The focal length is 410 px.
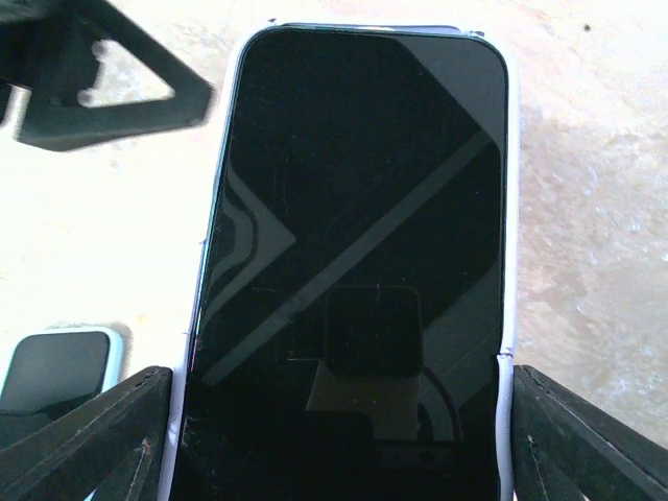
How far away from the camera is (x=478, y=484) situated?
0.285 ft

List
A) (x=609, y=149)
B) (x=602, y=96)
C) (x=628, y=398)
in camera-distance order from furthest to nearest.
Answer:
1. (x=602, y=96)
2. (x=609, y=149)
3. (x=628, y=398)

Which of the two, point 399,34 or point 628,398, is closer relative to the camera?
point 399,34

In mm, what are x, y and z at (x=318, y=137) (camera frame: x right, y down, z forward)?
(-4, -27, 101)

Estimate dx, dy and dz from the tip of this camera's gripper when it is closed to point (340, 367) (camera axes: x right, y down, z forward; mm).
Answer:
(1, -6, -4)

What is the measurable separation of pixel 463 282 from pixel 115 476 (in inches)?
3.30

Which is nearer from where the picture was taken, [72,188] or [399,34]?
[399,34]

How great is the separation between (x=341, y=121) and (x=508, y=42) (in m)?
0.341

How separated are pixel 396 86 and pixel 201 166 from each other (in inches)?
10.67

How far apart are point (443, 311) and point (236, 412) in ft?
0.168

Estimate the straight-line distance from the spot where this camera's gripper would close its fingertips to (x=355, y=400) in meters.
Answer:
0.007

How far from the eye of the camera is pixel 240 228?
9.7 centimetres

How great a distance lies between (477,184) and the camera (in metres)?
0.097

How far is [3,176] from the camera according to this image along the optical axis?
360mm

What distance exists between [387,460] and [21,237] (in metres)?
0.365

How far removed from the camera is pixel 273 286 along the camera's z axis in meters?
0.095

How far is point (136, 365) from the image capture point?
27.4 centimetres

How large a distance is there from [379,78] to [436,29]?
0.020 metres

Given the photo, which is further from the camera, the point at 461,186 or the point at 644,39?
the point at 644,39

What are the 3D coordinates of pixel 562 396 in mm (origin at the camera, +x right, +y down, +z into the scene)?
(43, 28, 76)

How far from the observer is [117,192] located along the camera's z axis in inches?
13.33

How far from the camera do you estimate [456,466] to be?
0.287ft

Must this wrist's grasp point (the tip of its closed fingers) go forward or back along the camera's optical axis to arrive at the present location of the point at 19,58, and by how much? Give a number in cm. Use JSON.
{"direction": "forward", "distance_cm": 6.0}

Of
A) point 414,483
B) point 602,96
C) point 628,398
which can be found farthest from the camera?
point 602,96

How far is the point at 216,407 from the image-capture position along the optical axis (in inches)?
3.55

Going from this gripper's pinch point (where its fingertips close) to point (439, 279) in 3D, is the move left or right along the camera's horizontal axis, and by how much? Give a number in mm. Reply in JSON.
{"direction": "right", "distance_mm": 24}

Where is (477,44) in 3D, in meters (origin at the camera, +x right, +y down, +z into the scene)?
(0.036, -0.052, 0.103)
